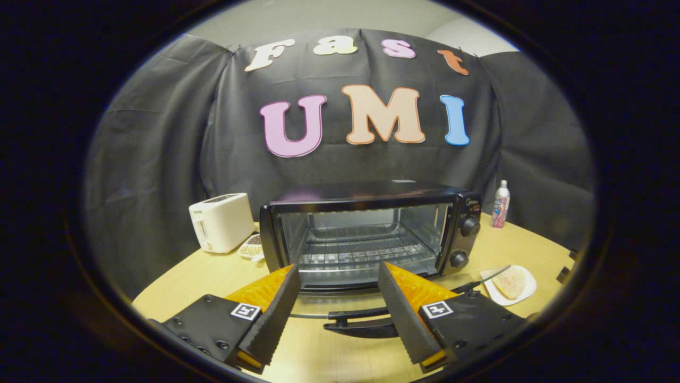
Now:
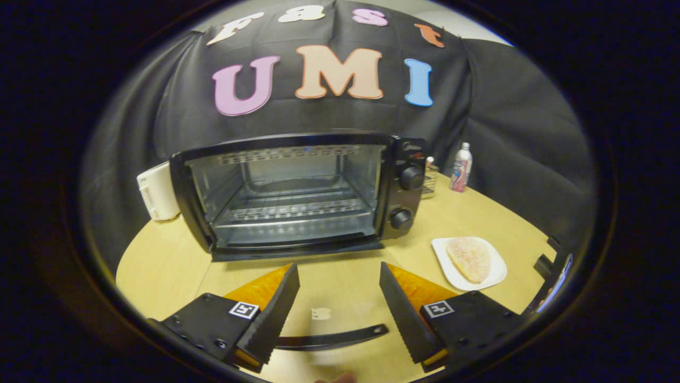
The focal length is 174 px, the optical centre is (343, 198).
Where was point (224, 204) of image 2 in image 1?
[299, 250]
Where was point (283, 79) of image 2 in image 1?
[332, 121]
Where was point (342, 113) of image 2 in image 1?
[390, 158]
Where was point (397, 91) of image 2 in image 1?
[437, 132]
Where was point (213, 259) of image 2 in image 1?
hidden
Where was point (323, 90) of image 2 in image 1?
[372, 136]
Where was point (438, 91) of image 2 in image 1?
[472, 126]
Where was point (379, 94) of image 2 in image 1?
[422, 138]
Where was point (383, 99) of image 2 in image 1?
[426, 142]
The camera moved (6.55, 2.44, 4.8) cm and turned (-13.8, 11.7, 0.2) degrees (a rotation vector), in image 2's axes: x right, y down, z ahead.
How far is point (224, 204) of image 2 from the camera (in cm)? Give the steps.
Same point in image 1: (299, 250)
Lens distortion: too large to triangulate
Estimated depth ≈ 25.6 cm
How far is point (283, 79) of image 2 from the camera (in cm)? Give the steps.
Same point in image 1: (332, 121)
Lens distortion: too large to triangulate
Estimated depth ≈ 49.4 cm
